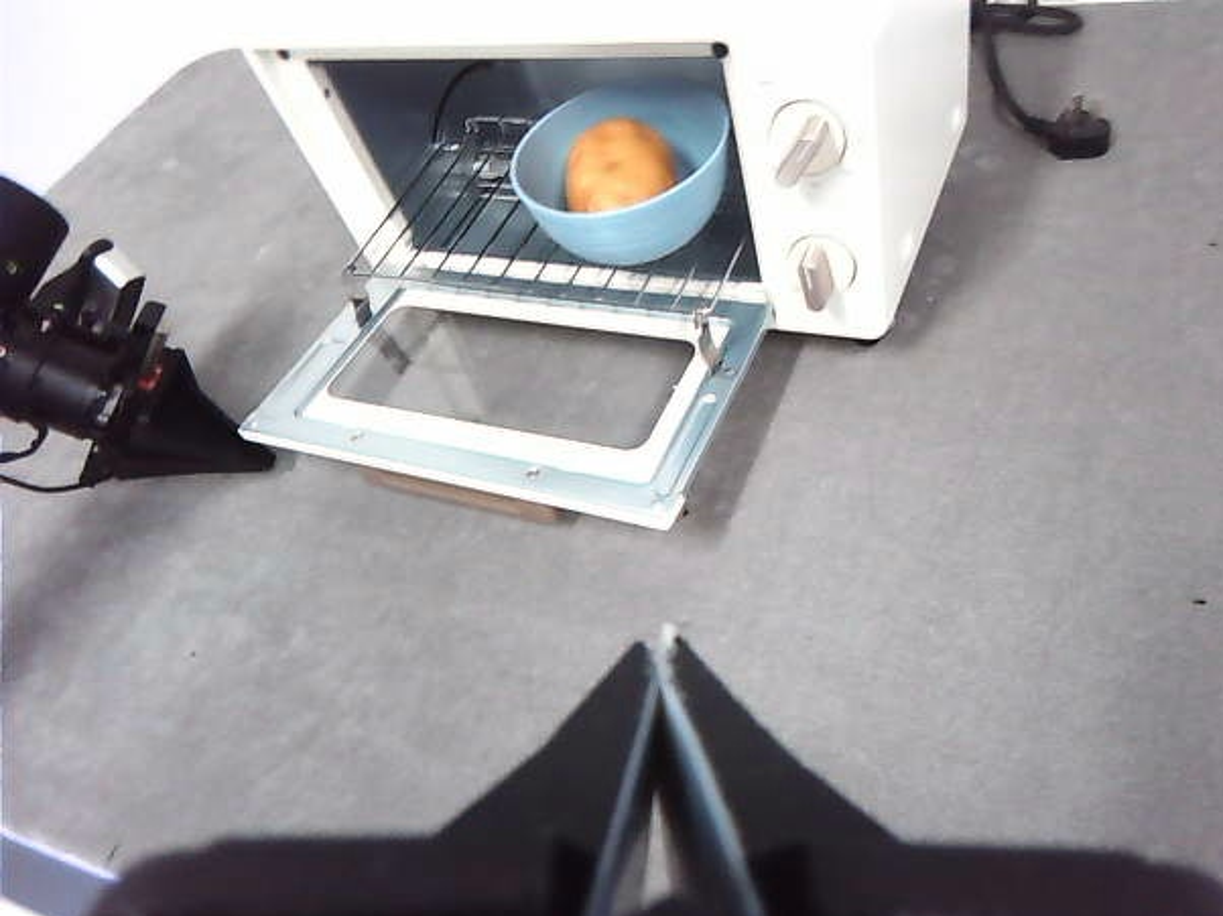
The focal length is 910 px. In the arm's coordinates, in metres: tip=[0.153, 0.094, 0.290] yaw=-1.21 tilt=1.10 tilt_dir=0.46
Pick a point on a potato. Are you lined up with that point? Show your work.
Potato: pixel (620, 167)
Where the gripper would land if lowered straight down: below the picture
Offset right in the picture ≈ -0.049 m
Offset up in the picture ≈ 0.365 m
Picture right, in the arm's axes = (cos(yaw), sin(yaw)) = (cos(-1.21), sin(-1.21)) = (0.353, -0.936)
Picture up, in the arm's axes = (-sin(yaw), cos(yaw)) = (0.936, 0.353)
Move = offset right × picture right + offset up × picture up = -0.049 × (0.353, -0.936) + 0.365 × (0.936, 0.353) = (0.324, 0.175) m
Goal = tip + move = (0.153, 0.094) + (0.324, 0.175) = (0.477, 0.269) m
Distance to move = √(0.324² + 0.175²) = 0.368 m
Lined up (within 0.02 m)? 0.368 ≥ 0.02, so no
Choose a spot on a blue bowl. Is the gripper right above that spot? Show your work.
Blue bowl: pixel (634, 234)
Where the gripper would land if lowered straight down: below the picture
Offset right in the picture ≈ -0.046 m
Offset up in the picture ≈ 0.341 m
Picture right, in the arm's axes = (cos(yaw), sin(yaw)) = (cos(-1.21), sin(-1.21)) = (0.353, -0.936)
Picture up, in the arm's axes = (-sin(yaw), cos(yaw)) = (0.936, 0.353)
Move = offset right × picture right + offset up × picture up = -0.046 × (0.353, -0.936) + 0.341 × (0.936, 0.353) = (0.303, 0.163) m
Goal = tip + move = (0.153, 0.094) + (0.303, 0.163) = (0.456, 0.257) m
Distance to move = √(0.303² + 0.163²) = 0.344 m
Lined up (within 0.02 m)? 0.344 ≥ 0.02, so no
